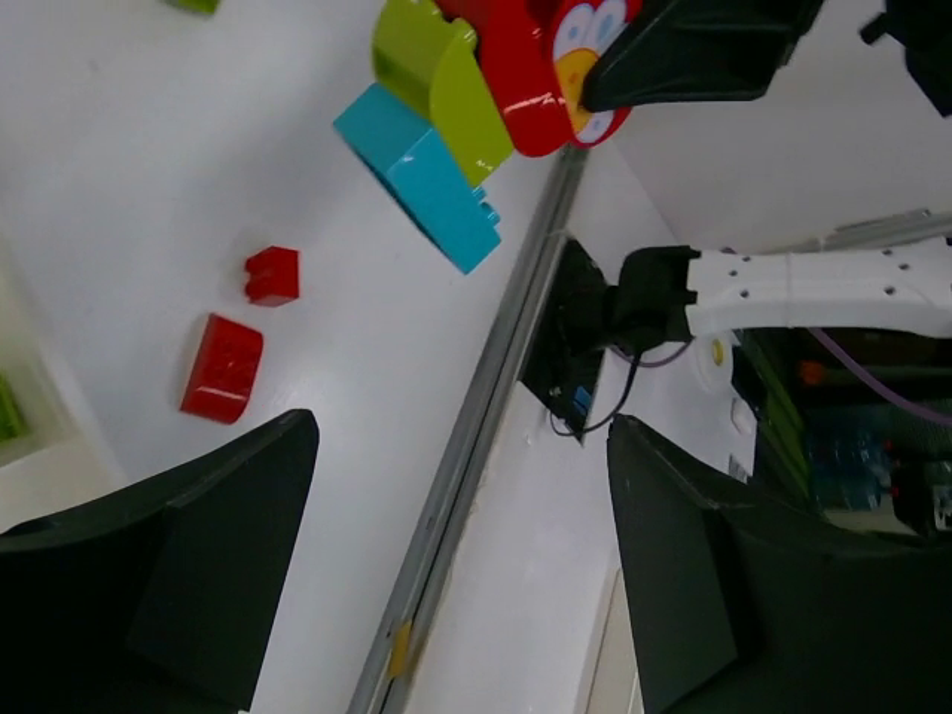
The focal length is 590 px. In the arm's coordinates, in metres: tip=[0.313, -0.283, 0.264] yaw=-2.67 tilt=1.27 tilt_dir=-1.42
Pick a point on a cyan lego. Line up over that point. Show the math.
Cyan lego: pixel (402, 148)
Where the gripper would land: (143, 469)
Error right in the picture: about -0.014 m (measured parallel to the ground, though from here the point appears right of the landing spot)
Error up in the picture: about 0.079 m
Picture right, in the arm's axes = (cos(yaw), sin(yaw)) = (cos(-2.67), sin(-2.67)) = (-0.891, -0.454)
Picture up, in the arm's axes = (-sin(yaw), cos(yaw)) = (0.454, -0.891)
Move = error right * picture right + error up * picture up = -0.014 * (-0.891, -0.454) + 0.079 * (0.454, -0.891) = (0.048, -0.064) m
Goal = tip + move = (0.313, -0.283) + (0.048, -0.064) = (0.361, -0.347) m
Distance to move = sqrt(0.048^2 + (-0.064)^2) = 0.080 m
Lined up to begin with (within 0.02 m)? 0.080 >= 0.02, so no
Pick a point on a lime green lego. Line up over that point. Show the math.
Lime green lego: pixel (424, 60)
Where the gripper would land: (143, 469)
Error right in the picture: about -0.019 m (measured parallel to the ground, though from here the point appears right of the landing spot)
Error up in the picture: about 0.096 m
Picture right, in the arm's axes = (cos(yaw), sin(yaw)) = (cos(-2.67), sin(-2.67)) = (-0.891, -0.454)
Picture up, in the arm's axes = (-sin(yaw), cos(yaw)) = (0.454, -0.891)
Move = error right * picture right + error up * picture up = -0.019 * (-0.891, -0.454) + 0.096 * (0.454, -0.891) = (0.061, -0.077) m
Goal = tip + move = (0.313, -0.283) + (0.061, -0.077) = (0.374, -0.360) m
Distance to move = sqrt(0.061^2 + (-0.077)^2) = 0.098 m
Lined up to begin with (within 0.02 m)? 0.098 >= 0.02, so no
